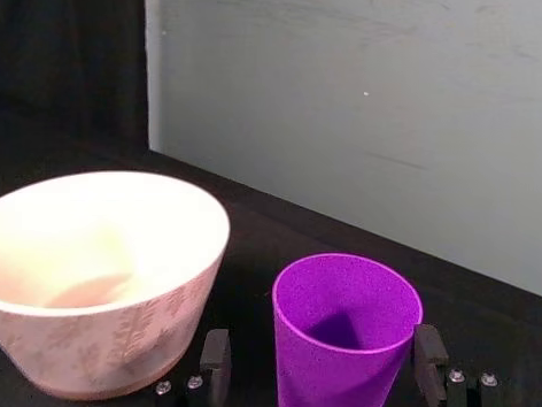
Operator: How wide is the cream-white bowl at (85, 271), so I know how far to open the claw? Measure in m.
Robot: 0.130 m.
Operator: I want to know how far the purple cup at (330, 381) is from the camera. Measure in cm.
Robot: 16.2 cm.
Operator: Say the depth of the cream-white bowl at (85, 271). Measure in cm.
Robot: 28.9 cm.
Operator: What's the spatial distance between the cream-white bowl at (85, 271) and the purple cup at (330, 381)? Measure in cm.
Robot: 19.3 cm.
